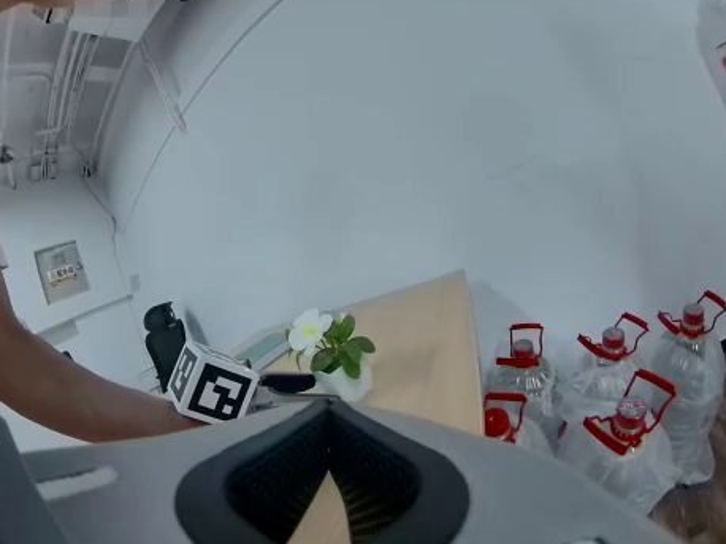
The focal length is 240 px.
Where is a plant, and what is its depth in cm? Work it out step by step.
Position in the image: (327, 340)
Opposite edges: (325, 373), (334, 319)
Apparent span = √((334 - 325)² + (373 - 319)²) = 55 px
True span ≈ 7.3 cm
Distance from the camera = focal length · true span / apparent span = 240 · 7.3 / 55 = 31.9 cm
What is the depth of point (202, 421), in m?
0.204
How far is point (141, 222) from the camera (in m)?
1.664
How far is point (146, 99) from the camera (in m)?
1.213
